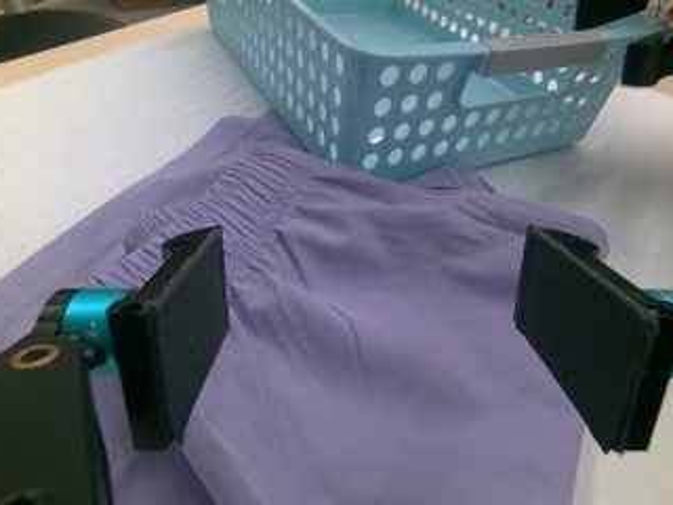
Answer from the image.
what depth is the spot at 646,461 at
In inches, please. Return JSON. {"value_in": 6.5}
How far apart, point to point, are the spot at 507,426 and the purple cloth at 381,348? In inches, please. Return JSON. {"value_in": 2.1}
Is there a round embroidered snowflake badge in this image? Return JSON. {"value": false}
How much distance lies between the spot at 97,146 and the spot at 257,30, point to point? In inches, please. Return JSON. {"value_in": 5.0}
